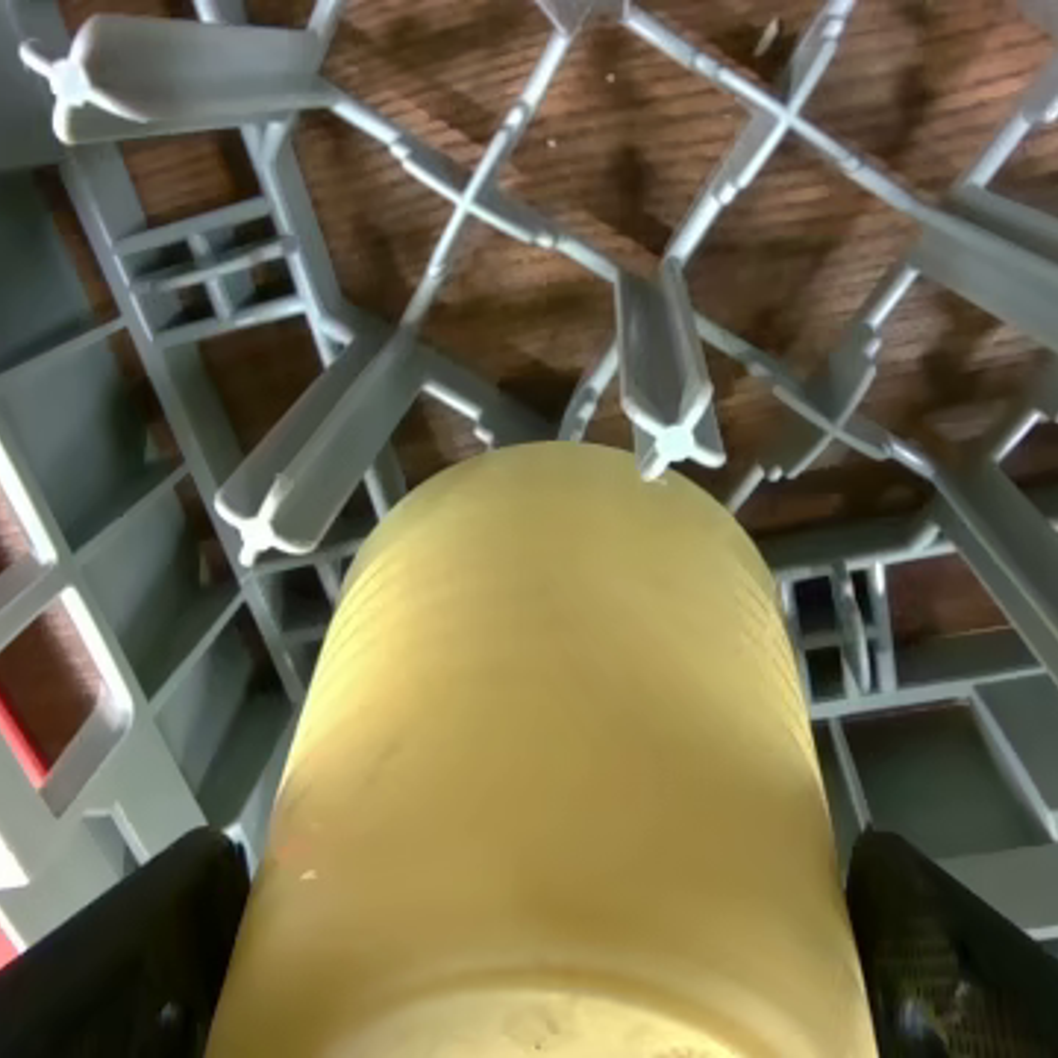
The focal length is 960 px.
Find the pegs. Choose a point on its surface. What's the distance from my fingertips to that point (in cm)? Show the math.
Where the fingertips would meet: pixel (535, 876), depth ≈ 9.5 cm
Pegs: pixel (653, 383), depth ≈ 11.3 cm
Forward = object depth - fingertip depth = 11.3 - 9.5 = 1.8 cm
Right of the fingertips ≈ 1.4 cm
Down from the fingertips ≈ -5.2 cm
Distance = sqrt(forward^2 + right^2 + down^2) = sqrt(1.8^2 + 1.4^2 + (-5.2)^2) = 5.7 cm
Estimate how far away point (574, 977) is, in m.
0.068
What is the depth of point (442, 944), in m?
0.070
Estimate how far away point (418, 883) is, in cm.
7.4
